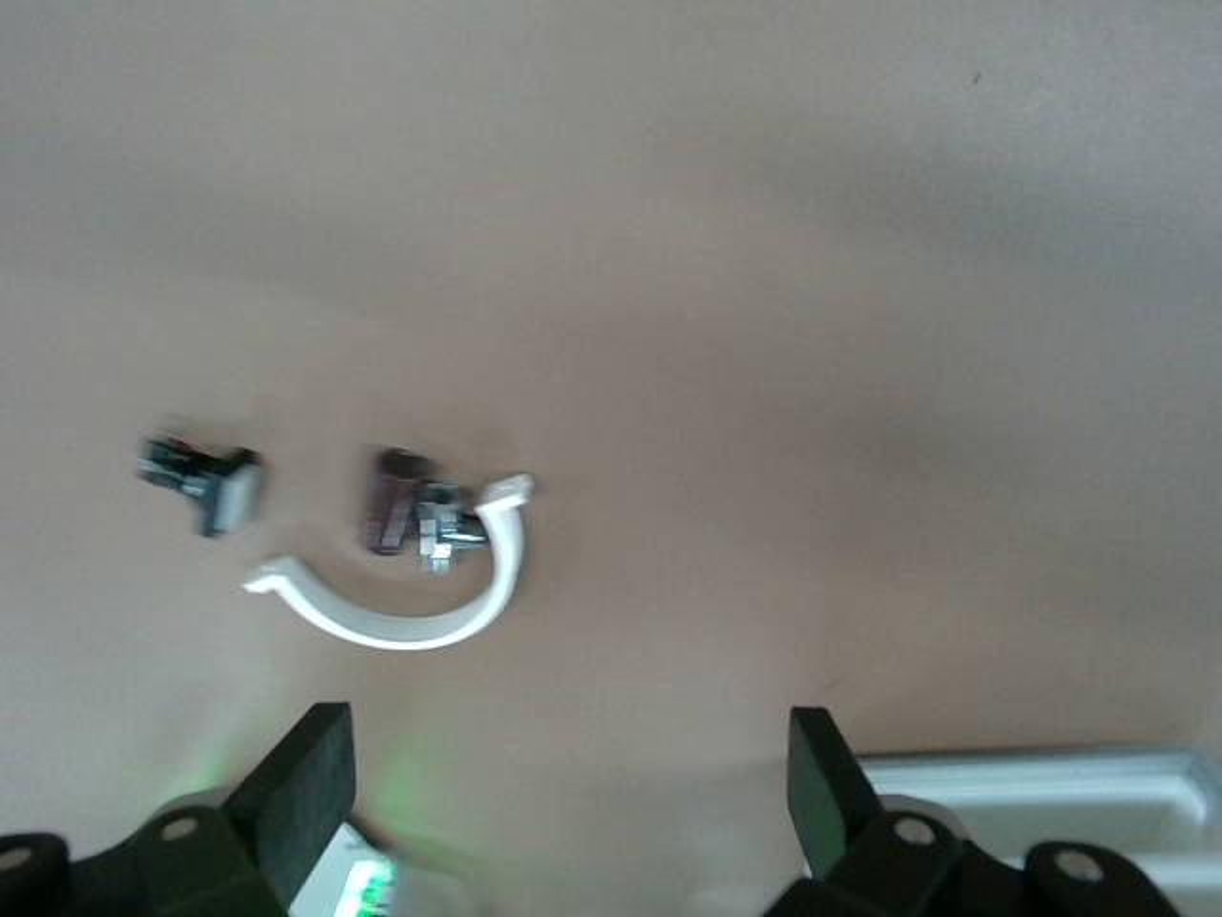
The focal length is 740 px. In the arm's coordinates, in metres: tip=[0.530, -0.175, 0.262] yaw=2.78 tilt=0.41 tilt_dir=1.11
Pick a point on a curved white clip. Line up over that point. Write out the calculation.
Curved white clip: at (384, 631)
Where the gripper would land: (616, 344)
Error right in the image ≈ -0.160 m
Error up in the image ≈ -0.201 m
Image right, in the arm's axes = (cos(yaw), sin(yaw)) = (cos(2.78), sin(2.78)) = (-0.935, 0.354)
Image up, in the arm's axes = (-sin(yaw), cos(yaw)) = (-0.354, -0.935)
Move = error right × image right + error up × image up = -0.160 × (-0.935, 0.354) + (-0.201) × (-0.354, -0.935) = (0.221, 0.131) m
New position = tip + move = (0.530, -0.175) + (0.221, 0.131) = (0.751, -0.044) m
Length of the move = √(0.221² + 0.131²) = 0.257 m
Already lined up (within 0.02 m)? 0.257 ≥ 0.02, so no
